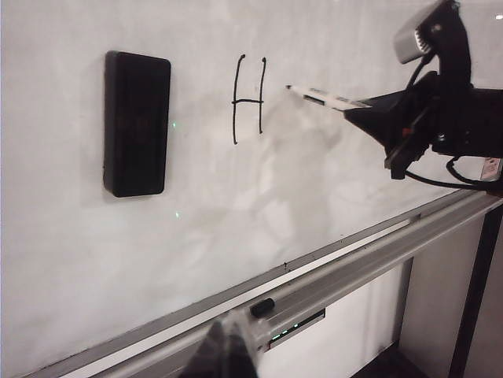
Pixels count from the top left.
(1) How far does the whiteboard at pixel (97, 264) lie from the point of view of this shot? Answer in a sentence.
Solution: The photo places the whiteboard at pixel (97, 264) at a depth of 35.7 centimeters.
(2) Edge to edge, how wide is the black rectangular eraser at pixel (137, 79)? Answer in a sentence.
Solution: Side to side, the width of the black rectangular eraser at pixel (137, 79) is about 5.2 centimeters.
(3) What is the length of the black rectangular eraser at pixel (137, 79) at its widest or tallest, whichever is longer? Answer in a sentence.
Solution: The longest side of the black rectangular eraser at pixel (137, 79) is approximately 12.5 centimeters.
